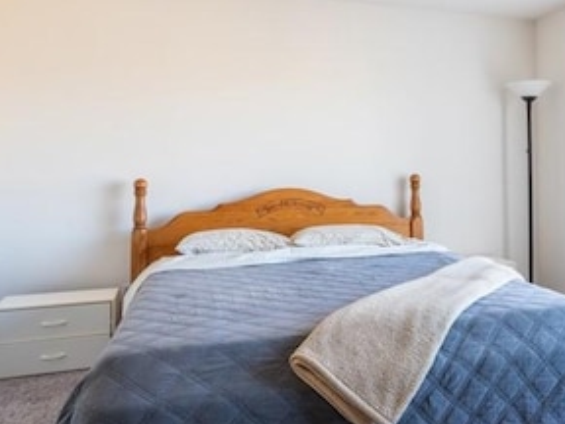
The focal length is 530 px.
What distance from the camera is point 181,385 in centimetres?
177

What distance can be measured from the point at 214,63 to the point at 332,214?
1.34 metres

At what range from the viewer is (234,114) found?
12.6 feet

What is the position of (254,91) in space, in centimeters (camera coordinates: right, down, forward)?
(-18, -87, 385)

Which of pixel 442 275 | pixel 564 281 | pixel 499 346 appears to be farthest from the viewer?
pixel 564 281

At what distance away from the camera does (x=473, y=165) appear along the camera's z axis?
4.12 m

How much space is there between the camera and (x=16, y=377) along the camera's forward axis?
3.42m

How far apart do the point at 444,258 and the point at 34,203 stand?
8.40ft

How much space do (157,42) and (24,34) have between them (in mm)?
764

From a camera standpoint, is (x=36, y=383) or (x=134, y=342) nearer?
(x=134, y=342)

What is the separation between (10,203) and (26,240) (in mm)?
248

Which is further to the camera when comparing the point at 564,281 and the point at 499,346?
the point at 564,281

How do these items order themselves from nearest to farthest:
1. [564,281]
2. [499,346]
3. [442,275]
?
[499,346]
[442,275]
[564,281]

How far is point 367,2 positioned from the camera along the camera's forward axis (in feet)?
12.7

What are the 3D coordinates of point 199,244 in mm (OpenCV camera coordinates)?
(-461, 169, 3482)

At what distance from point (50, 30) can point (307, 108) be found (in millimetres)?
1696

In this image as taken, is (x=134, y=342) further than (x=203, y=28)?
No

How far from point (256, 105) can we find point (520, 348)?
2.59 metres

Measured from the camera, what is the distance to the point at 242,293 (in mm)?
2497

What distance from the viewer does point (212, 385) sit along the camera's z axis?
177cm

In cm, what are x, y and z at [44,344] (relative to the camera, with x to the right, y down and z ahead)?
(-123, 68, 341)

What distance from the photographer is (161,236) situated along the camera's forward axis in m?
3.72

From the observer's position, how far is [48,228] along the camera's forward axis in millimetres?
3791
